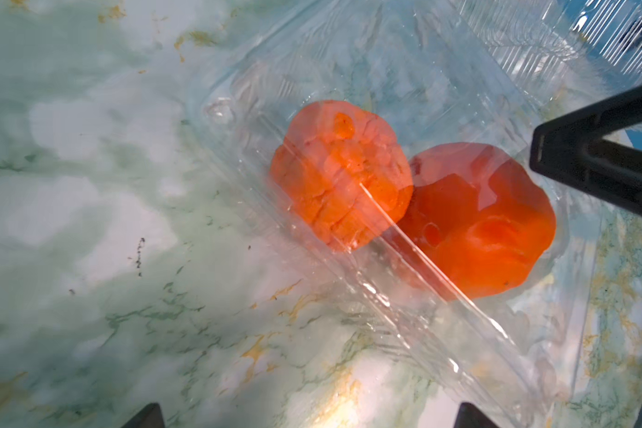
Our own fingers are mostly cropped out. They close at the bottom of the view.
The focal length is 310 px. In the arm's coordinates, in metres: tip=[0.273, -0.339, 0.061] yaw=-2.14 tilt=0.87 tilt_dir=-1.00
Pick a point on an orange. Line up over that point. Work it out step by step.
Orange: at (339, 166)
Where the gripper would land: (254, 396)
Error right in the picture ≈ 0.017 m
Error up in the picture ≈ 0.087 m
Picture right, in the arm's axes = (cos(yaw), sin(yaw)) = (cos(-2.14), sin(-2.14)) = (-0.539, -0.842)
Picture up, in the arm's axes = (-sin(yaw), cos(yaw)) = (0.842, -0.539)
Move = error right × picture right + error up × picture up = 0.017 × (-0.539, -0.842) + 0.087 × (0.842, -0.539) = (0.064, -0.061) m
New position = tip + move = (0.273, -0.339) + (0.064, -0.061) = (0.337, -0.400) m
Length of the move = √(0.064² + (-0.061)²) = 0.088 m
Already lined up (within 0.02 m)? 0.088 ≥ 0.02, so no
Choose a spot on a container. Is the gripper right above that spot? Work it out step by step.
Container: at (382, 49)
Where the gripper would land: (254, 396)
Error right in the picture ≈ 0.086 m
Error up in the picture ≈ 0.215 m
Picture right, in the arm's axes = (cos(yaw), sin(yaw)) = (cos(-2.14), sin(-2.14)) = (-0.539, -0.842)
Picture up, in the arm's axes = (-sin(yaw), cos(yaw)) = (0.842, -0.539)
Move = error right × picture right + error up × picture up = 0.086 × (-0.539, -0.842) + 0.215 × (0.842, -0.539) = (0.135, -0.188) m
New position = tip + move = (0.273, -0.339) + (0.135, -0.188) = (0.408, -0.527) m
Length of the move = √(0.135² + (-0.188)²) = 0.231 m
Lined up (within 0.02 m)? 0.231 ≥ 0.02, so no
